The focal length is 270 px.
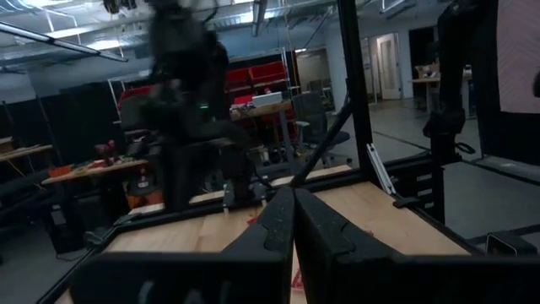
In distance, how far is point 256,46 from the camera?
197.18 inches

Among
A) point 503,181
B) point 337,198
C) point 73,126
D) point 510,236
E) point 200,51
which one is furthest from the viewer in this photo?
point 73,126

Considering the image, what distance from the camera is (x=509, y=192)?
2.25m

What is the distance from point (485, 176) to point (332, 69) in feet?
10.24

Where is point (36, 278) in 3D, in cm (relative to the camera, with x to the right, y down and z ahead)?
(-201.9, 106.0, 232.2)

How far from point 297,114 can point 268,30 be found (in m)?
2.31

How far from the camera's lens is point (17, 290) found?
221.0cm

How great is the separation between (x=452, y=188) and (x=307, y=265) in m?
2.97

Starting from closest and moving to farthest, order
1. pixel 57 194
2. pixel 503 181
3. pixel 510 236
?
pixel 510 236
pixel 503 181
pixel 57 194

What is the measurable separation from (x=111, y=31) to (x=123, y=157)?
2.88 m

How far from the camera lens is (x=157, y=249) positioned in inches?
25.04

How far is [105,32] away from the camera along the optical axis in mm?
4710

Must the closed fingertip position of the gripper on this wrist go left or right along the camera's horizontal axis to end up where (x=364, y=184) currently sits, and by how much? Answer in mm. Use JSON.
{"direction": "right", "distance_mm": 255}

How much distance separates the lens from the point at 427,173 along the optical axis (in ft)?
2.63

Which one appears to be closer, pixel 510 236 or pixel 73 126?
pixel 510 236

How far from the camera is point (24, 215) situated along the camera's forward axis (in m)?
3.33

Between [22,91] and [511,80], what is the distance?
6.75m

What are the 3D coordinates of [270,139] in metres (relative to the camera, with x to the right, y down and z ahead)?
(-0.018, -0.182, 3.337)

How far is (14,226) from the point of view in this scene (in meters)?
3.40

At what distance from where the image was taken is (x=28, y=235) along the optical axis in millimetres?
3361

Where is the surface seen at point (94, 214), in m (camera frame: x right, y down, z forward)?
(-1.779, 0.593, 2.708)

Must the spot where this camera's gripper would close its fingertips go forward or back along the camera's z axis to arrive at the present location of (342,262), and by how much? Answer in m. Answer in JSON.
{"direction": "back", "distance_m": 0.052}

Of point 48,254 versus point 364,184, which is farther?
point 48,254

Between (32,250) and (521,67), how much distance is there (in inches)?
198.90

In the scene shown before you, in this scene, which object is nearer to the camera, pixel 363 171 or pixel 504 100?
pixel 363 171

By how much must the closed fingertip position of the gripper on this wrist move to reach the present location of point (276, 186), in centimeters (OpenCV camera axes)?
(0.4, 7.9, 74.1)

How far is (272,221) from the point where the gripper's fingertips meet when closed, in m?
0.04
